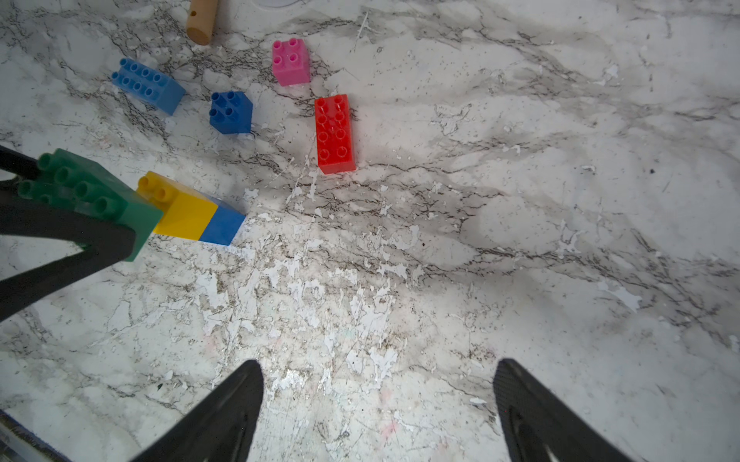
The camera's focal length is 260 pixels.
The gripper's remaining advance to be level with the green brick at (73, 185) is 5.9 centimetres.
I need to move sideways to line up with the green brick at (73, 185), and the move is 14.8 centimetres to the left.
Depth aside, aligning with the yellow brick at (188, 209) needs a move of 13.1 centimetres to the left and 1.8 centimetres up.
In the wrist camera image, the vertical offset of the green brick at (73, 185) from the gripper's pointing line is 4.9 centimetres up.
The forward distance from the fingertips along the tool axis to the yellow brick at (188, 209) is 10.6 centimetres.
